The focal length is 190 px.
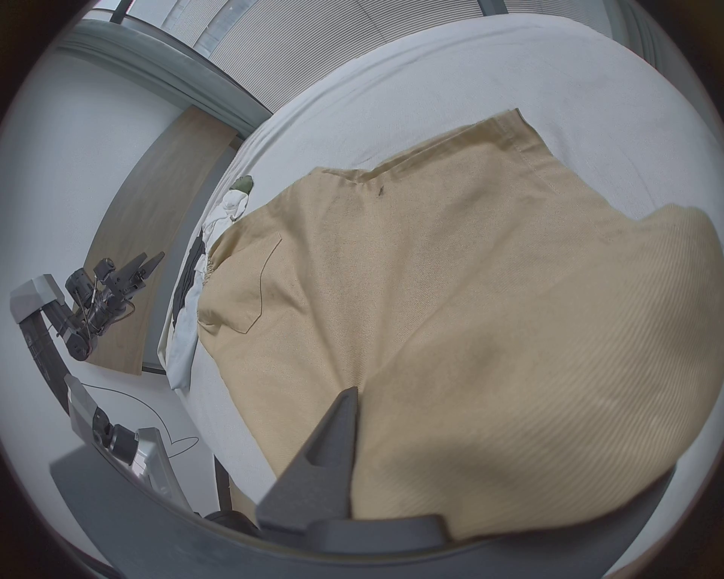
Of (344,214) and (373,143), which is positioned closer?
(344,214)

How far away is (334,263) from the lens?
0.437ft

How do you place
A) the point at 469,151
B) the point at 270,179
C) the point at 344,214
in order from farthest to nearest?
1. the point at 270,179
2. the point at 344,214
3. the point at 469,151

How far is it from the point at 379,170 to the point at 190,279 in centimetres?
57.2

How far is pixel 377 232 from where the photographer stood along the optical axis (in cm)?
13.0

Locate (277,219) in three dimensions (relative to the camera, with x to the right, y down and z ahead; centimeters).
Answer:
(-8.2, -6.9, 17.6)

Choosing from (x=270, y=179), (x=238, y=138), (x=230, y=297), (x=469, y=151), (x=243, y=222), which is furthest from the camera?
(x=238, y=138)

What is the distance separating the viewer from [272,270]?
159 mm

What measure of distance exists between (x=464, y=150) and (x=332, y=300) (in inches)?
5.29

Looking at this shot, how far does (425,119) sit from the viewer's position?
17.1 centimetres

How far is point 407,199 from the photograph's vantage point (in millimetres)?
124

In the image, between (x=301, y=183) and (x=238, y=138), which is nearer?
(x=301, y=183)

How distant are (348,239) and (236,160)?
3.755 ft

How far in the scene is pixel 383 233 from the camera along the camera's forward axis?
0.126 metres

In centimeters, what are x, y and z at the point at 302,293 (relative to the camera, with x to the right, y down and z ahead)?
(-4.5, 0.3, 14.4)

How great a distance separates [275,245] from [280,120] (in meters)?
0.824

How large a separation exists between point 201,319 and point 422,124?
35.8 cm

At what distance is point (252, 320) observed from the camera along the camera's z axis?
0.169 meters

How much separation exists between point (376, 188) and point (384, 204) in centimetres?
2.1

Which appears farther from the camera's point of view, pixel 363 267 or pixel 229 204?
pixel 229 204

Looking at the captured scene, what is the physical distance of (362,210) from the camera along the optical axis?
0.463 ft

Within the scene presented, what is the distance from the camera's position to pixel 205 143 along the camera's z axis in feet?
2.571

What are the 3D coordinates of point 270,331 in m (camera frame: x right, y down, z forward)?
(-0.078, 0.035, 0.155)
